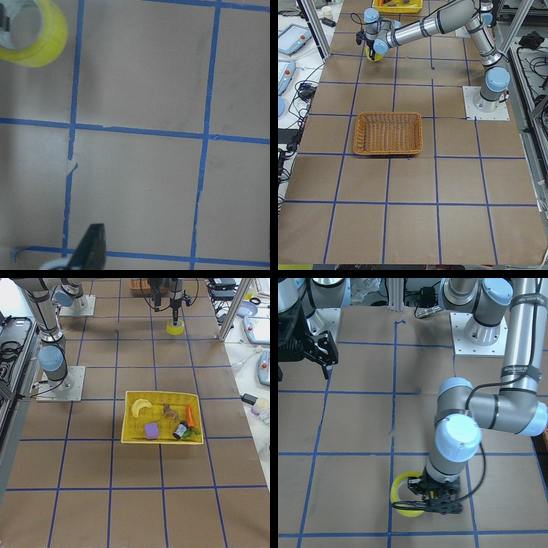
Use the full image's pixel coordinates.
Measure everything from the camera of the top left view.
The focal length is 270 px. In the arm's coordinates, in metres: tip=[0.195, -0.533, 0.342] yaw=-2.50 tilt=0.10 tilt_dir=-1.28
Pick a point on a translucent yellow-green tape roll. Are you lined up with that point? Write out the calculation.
Translucent yellow-green tape roll: pixel (46, 35)
Where the gripper would land: (167, 160)
Offset right in the image ≈ -0.176 m
Offset up in the image ≈ 0.202 m
Image right, in the arm's axes = (cos(yaw), sin(yaw)) = (cos(-2.50), sin(-2.50)) = (-0.801, -0.598)
Image up, in the arm's axes = (-sin(yaw), cos(yaw)) = (0.598, -0.801)
Move = offset right · image right + offset up · image up = -0.176 · (-0.801, -0.598) + 0.202 · (0.598, -0.801) = (0.262, -0.057) m
New position = tip + move = (0.195, -0.533) + (0.262, -0.057) = (0.457, -0.590) m
Length of the move = √(0.262² + (-0.057)²) = 0.268 m
Lined up (within 0.02 m)? 0.268 ≥ 0.02, so no
